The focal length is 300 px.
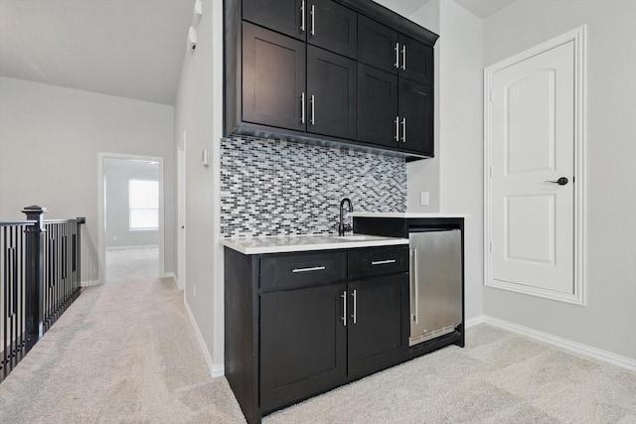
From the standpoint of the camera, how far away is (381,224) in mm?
2318

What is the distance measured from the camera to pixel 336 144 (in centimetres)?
229

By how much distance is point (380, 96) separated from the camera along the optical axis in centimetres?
235

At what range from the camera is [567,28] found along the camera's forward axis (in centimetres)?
235

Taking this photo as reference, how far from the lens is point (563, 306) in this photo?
2393mm

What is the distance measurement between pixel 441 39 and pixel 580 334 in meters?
2.68

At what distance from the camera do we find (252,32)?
1.78 meters

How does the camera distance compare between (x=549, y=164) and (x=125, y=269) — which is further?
(x=125, y=269)

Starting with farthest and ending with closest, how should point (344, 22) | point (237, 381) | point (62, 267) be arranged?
point (62, 267), point (344, 22), point (237, 381)

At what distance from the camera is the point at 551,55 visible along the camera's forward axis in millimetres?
2441

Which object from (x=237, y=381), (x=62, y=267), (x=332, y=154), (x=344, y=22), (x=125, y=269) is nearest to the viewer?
(x=237, y=381)

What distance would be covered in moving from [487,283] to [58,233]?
16.1ft

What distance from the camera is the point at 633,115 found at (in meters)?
2.04

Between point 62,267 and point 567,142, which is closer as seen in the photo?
point 567,142

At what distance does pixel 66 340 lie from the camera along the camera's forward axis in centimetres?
253

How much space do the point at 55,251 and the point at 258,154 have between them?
123 inches

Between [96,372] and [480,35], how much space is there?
4.27 meters

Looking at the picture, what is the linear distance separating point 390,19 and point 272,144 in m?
1.35

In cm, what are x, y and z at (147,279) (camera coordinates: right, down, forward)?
(-280, 111, 492)

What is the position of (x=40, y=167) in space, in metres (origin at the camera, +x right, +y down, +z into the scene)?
(-4.02, -0.65, 4.34)

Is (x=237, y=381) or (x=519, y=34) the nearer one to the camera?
(x=237, y=381)

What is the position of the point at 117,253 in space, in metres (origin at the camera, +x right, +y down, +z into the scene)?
(-5.37, 1.12, 8.04)

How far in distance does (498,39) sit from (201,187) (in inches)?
120
